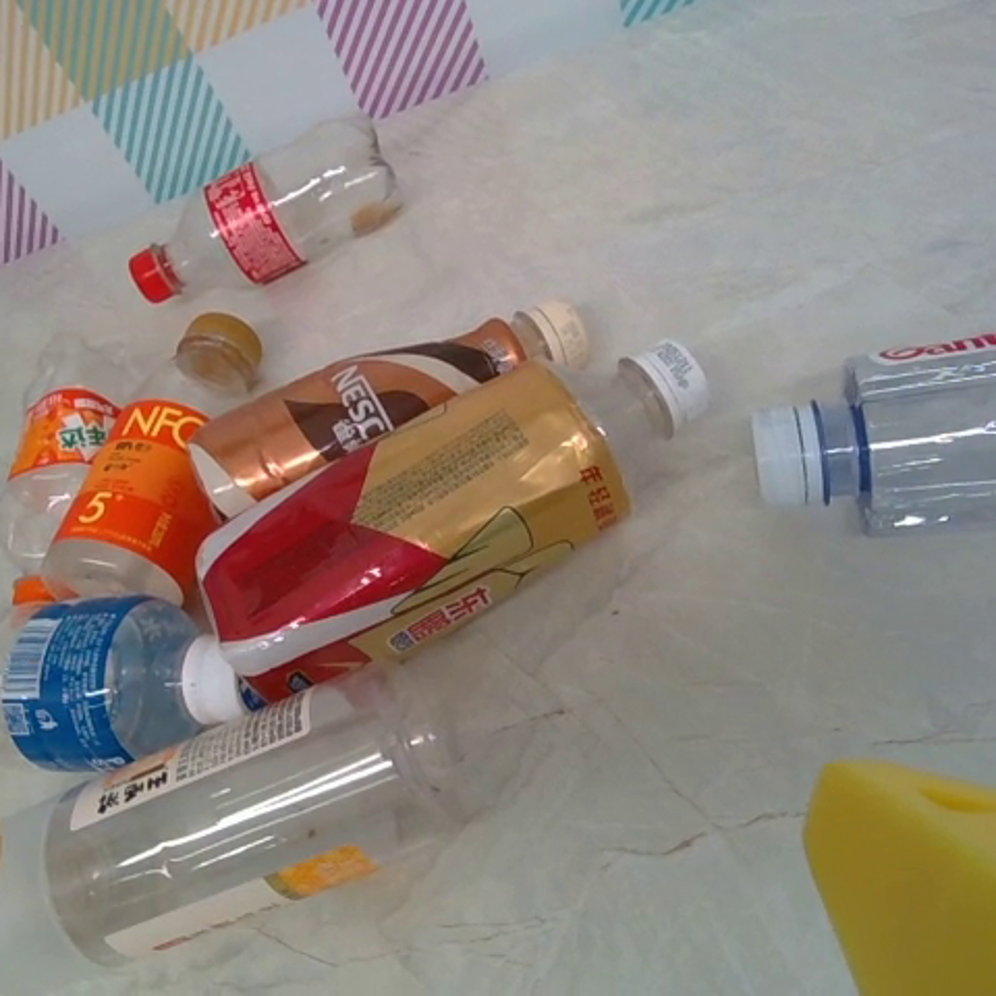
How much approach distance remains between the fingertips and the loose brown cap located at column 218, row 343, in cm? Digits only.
32.5
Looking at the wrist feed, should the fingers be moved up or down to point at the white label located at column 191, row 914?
down
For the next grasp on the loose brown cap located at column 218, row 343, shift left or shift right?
left
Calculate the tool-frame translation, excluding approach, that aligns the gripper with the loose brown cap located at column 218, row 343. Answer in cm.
left: 8.4, down: 3.5
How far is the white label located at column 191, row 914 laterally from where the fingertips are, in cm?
left: 5.7
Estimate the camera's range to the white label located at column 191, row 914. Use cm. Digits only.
23.3
